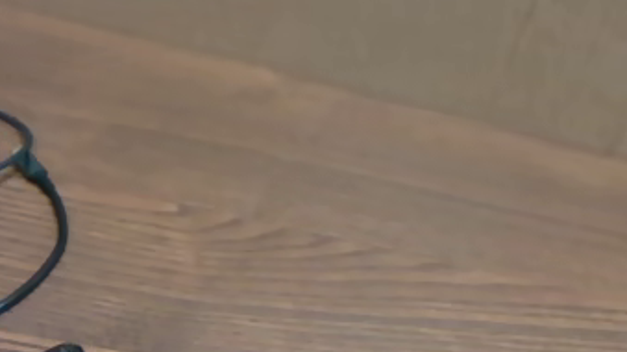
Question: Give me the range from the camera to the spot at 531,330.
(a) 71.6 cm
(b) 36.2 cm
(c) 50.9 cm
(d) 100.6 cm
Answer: (b) 36.2 cm

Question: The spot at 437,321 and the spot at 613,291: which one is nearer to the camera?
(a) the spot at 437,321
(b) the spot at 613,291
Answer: (a) the spot at 437,321

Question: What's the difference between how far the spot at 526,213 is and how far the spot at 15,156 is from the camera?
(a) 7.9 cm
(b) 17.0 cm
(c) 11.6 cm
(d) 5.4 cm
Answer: (a) 7.9 cm

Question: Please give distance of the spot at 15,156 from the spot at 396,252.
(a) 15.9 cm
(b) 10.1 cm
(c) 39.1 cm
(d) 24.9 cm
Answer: (d) 24.9 cm

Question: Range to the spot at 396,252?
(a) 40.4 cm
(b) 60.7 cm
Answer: (a) 40.4 cm

